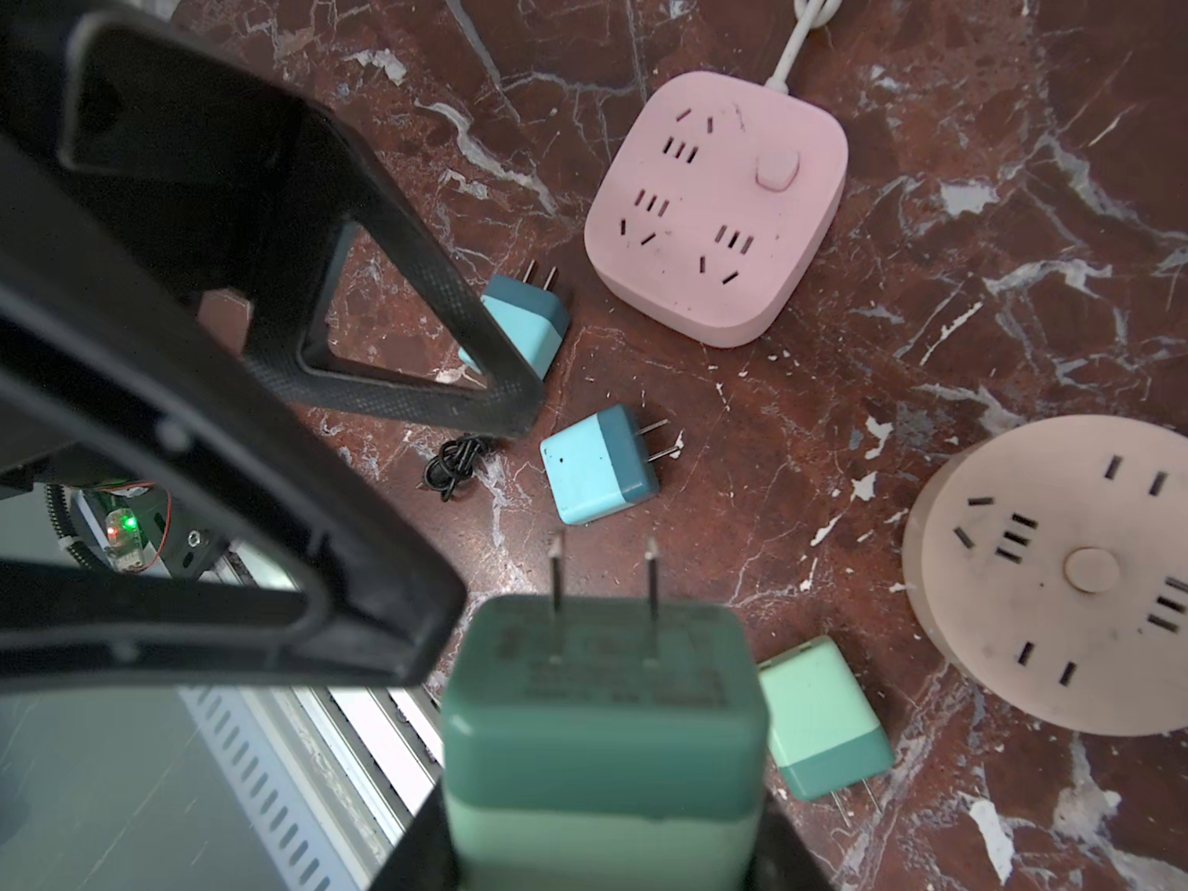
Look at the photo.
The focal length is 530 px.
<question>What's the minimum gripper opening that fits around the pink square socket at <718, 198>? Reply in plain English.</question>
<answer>Approximately 10.1 centimetres.</answer>
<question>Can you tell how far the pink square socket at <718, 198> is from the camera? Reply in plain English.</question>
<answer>Somewhere near 23.1 centimetres.</answer>
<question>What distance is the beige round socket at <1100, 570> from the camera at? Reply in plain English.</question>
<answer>About 17.8 centimetres.</answer>
